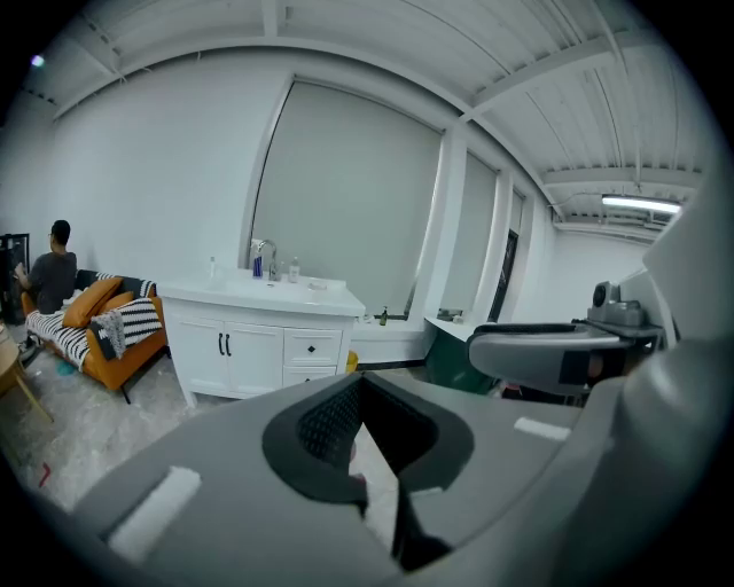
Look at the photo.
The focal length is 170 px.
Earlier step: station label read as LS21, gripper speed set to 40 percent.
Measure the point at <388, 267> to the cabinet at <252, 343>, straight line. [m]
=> 1.25 m.
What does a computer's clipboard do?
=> It temporarily holds text, images or files you have copied or cut so that you can paste them elsewhere.
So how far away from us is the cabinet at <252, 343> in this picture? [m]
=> 0.74 m.
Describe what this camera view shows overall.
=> A wide fisheye view of a white room with exposed ceiling beams, with grey and black parts of the robot or gripper filling the foreground. A white vanity with a tap and some bottles stands in front of a large covered window. On the left, a person in dark clothing sits by an orange sofa with striped black and white throws.
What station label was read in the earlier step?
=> The station label was read as LS21.
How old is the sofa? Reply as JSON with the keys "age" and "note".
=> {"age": null, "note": "The sofa's age can't be told from a photo."}
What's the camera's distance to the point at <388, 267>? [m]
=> 1.61 m.
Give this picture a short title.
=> White Room with Vanity and Sofa
